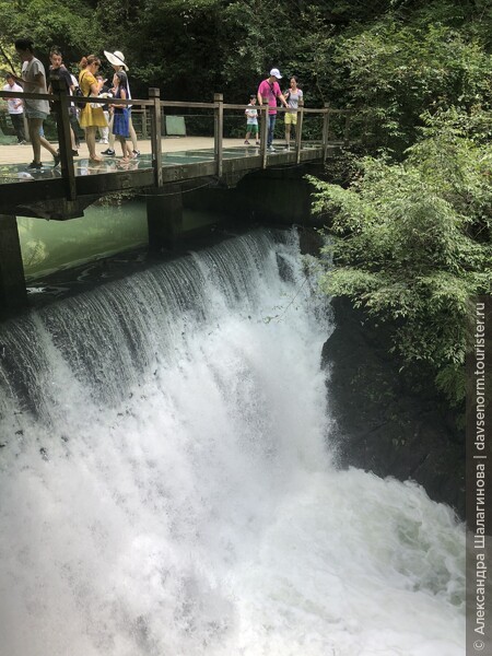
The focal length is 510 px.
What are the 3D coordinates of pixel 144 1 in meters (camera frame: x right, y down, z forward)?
(-3.49, -11.27, 17.56)

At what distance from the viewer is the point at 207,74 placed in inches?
682

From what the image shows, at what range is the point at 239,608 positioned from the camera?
6.14m

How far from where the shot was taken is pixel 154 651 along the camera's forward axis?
18.3 ft

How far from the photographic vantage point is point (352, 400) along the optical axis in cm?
986

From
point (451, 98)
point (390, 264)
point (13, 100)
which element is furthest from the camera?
point (451, 98)

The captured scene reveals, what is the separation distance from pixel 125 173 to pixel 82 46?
1612 centimetres

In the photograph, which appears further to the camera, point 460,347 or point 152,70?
point 152,70

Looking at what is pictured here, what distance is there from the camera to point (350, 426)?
9.62 m

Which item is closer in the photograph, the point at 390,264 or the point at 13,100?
the point at 13,100

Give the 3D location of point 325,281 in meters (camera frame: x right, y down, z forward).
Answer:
(1.24, -0.73, 7.96)

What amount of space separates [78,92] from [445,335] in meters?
7.91

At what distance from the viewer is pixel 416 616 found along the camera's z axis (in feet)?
21.2

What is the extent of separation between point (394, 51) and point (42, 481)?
11345mm

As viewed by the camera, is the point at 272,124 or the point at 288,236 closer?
the point at 272,124

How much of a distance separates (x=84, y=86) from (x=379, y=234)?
469 cm

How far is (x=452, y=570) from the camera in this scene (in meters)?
7.37

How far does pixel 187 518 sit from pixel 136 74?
16370 millimetres

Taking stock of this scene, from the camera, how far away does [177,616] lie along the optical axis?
5914mm

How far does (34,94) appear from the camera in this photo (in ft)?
16.7

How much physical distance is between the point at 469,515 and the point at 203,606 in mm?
4694

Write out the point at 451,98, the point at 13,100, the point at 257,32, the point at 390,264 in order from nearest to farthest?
the point at 13,100 < the point at 390,264 < the point at 451,98 < the point at 257,32

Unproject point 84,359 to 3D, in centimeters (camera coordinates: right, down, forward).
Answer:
(-221, 43, 698)
